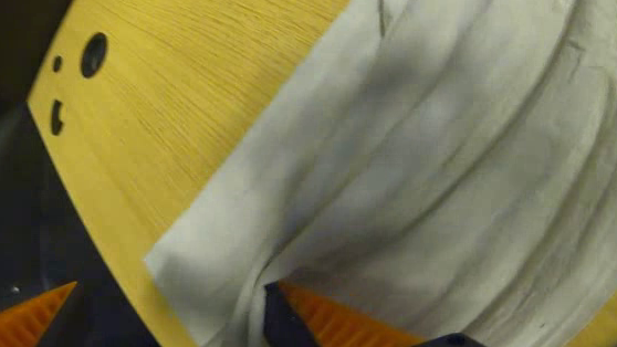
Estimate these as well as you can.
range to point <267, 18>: 22.9 centimeters
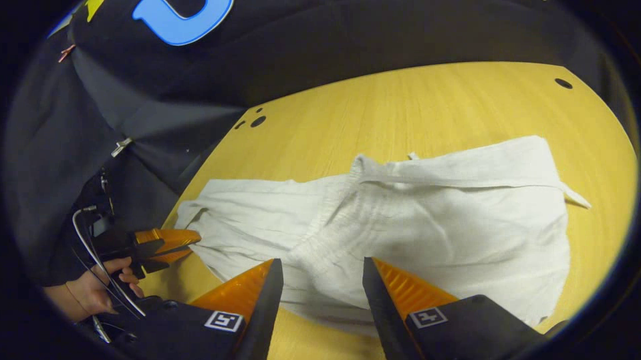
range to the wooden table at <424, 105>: 37.5 centimeters
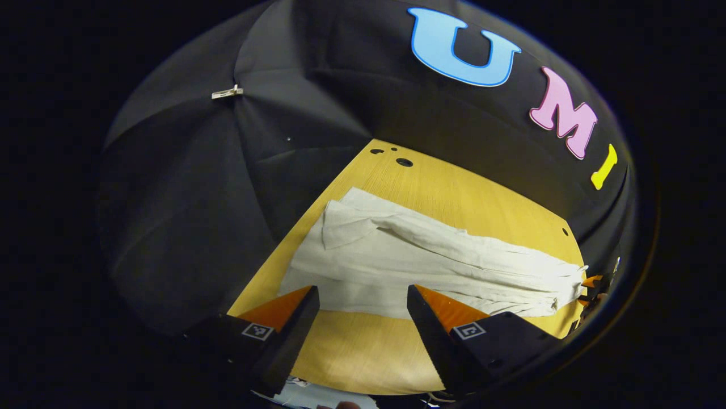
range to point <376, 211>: 34.0 centimeters
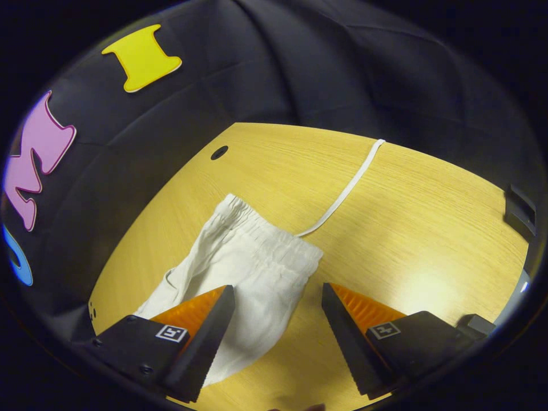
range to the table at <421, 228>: 12.3 centimeters
